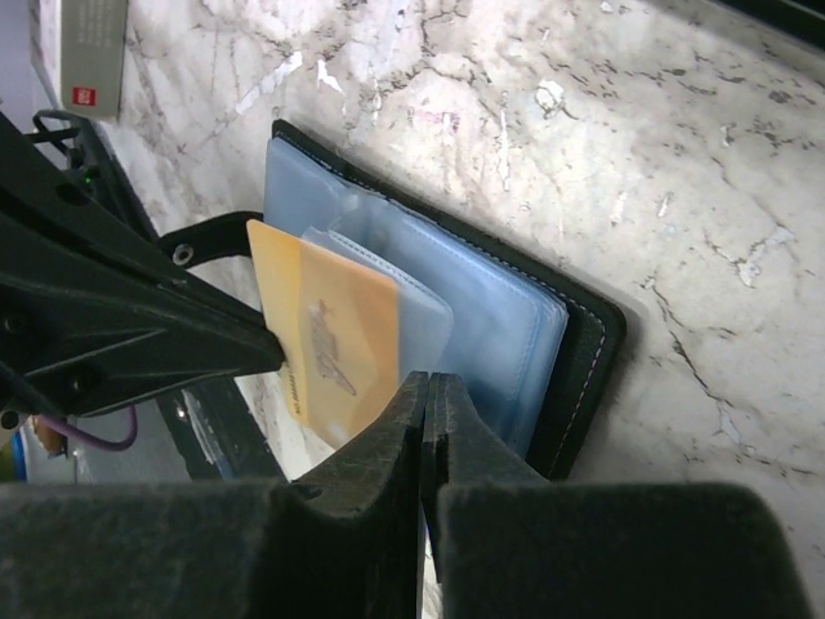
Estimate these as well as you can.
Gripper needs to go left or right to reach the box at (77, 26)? left
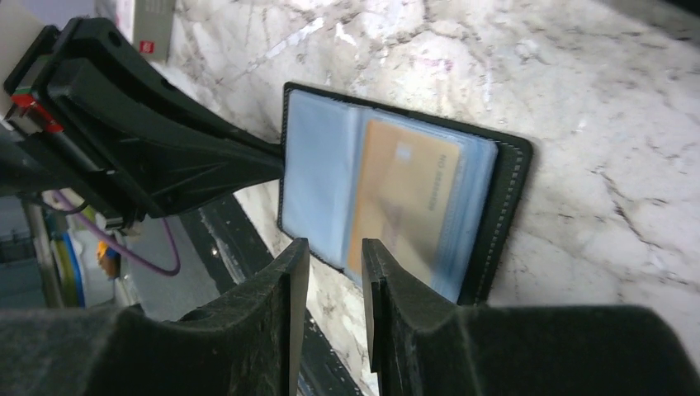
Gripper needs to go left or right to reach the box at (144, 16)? left
